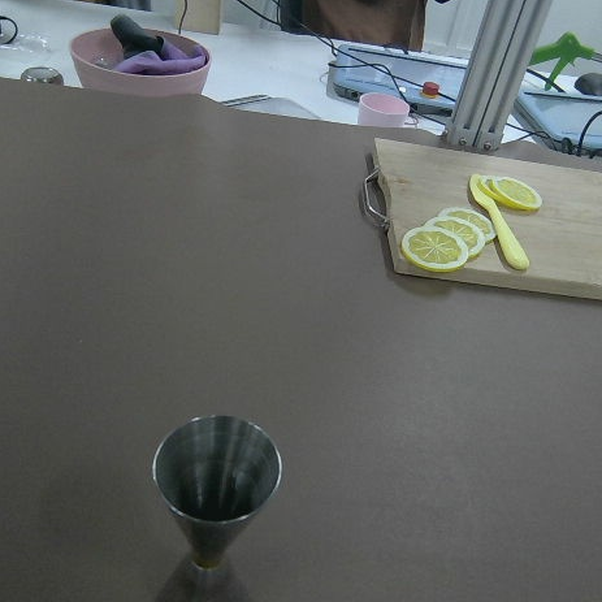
the shiny steel conical cup near 216,471 grip opening = 5.1 cm
